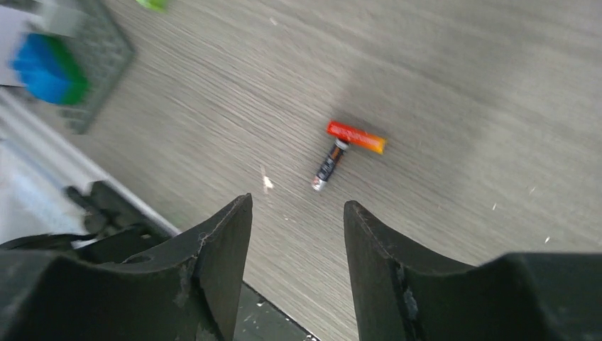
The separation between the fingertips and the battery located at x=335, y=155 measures 85 mm.
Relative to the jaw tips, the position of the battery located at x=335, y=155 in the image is higher.
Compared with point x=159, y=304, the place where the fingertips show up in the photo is higher.
